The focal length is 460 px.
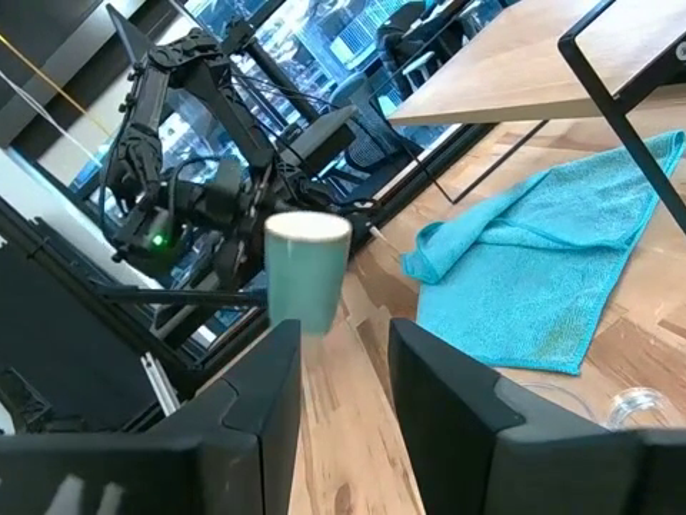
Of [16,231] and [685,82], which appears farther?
[16,231]

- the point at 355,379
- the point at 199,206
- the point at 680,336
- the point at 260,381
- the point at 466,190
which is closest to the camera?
the point at 260,381

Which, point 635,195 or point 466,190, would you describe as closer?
point 635,195

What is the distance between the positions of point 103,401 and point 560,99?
8.733 feet

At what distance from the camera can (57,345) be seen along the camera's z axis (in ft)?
7.597

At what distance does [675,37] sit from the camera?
8.75 inches

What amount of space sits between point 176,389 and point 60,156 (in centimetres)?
265.4

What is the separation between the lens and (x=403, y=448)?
0.364 m

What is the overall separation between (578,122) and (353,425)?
17.58 inches

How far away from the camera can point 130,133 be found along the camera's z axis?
1.751 ft

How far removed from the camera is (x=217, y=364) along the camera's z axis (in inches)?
31.79

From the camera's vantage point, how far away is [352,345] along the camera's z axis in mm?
543

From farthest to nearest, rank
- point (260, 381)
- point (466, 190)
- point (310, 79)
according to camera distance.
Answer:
point (310, 79), point (466, 190), point (260, 381)

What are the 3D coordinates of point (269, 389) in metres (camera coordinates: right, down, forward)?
(-0.011, 0.020, 0.068)

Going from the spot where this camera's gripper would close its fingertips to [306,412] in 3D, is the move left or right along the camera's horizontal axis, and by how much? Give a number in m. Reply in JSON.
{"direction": "left", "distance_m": 0.042}

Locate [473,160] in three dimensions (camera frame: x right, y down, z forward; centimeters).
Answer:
(19.8, -14.8, 72.5)

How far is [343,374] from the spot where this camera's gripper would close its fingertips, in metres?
0.413

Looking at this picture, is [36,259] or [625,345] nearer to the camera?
[625,345]

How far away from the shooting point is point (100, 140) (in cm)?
281.7

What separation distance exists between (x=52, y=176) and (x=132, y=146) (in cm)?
282.1

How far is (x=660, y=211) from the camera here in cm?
37.5

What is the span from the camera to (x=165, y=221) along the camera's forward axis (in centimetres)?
51.1

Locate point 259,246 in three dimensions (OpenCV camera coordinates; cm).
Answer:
(-10.1, -1.3, 54.6)

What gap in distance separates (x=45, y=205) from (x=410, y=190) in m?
2.796

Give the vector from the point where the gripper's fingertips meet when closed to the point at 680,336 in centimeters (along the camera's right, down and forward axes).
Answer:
(19.6, 2.8, 17.5)

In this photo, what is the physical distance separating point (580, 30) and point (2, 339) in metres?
2.741

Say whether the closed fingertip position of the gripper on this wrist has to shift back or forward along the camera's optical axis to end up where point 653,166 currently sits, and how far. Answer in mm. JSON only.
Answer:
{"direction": "forward", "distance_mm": 124}
